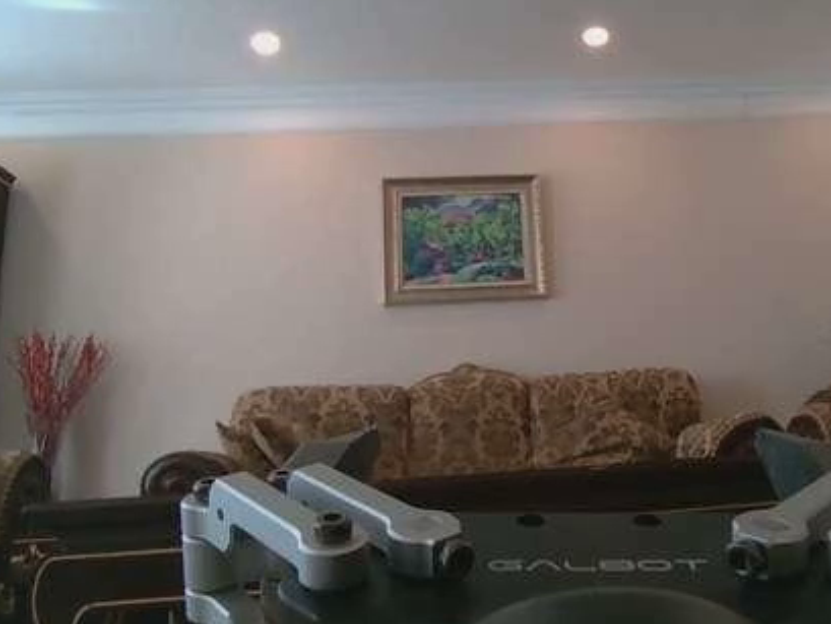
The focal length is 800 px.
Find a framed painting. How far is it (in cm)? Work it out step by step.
Position in the image: (464, 236)
Edge pixels: (385, 241), (544, 238)
Apparent span = sqrt((544 - 385)^2 + (241 - 238)^2) = 159 px
True span ≈ 74.1 cm
Distance from the camera = focal length * true span / apparent span = 800 * 74.1 / 159 = 372.8 cm
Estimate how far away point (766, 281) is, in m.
3.814
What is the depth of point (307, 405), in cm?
319.9
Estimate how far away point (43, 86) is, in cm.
367.0
